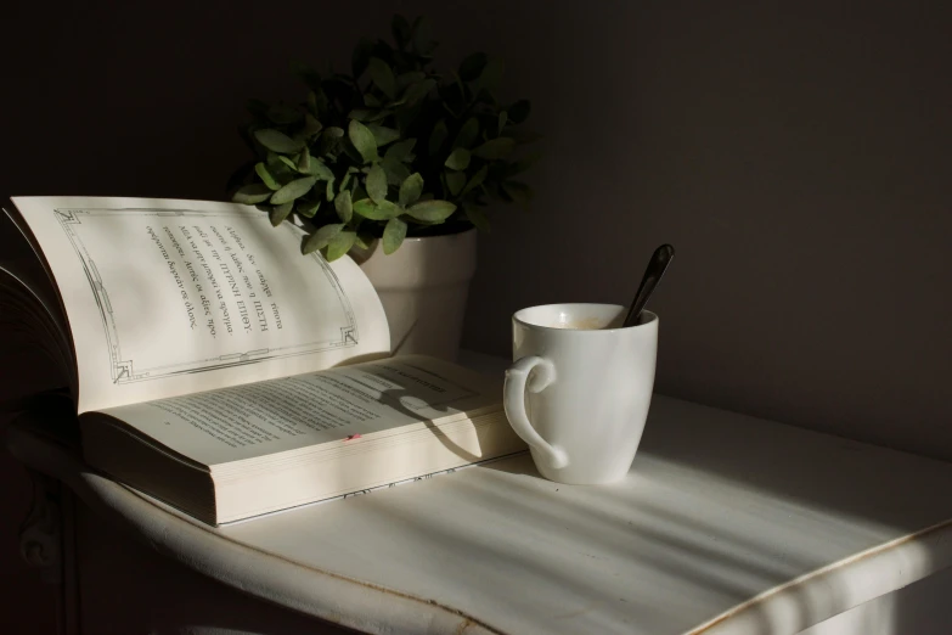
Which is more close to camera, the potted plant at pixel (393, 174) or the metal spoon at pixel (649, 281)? The metal spoon
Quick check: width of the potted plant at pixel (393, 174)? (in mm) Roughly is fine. 198 millimeters
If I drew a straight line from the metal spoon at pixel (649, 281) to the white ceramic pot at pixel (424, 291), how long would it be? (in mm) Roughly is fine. 216 millimeters
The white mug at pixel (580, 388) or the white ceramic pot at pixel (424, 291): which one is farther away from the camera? The white ceramic pot
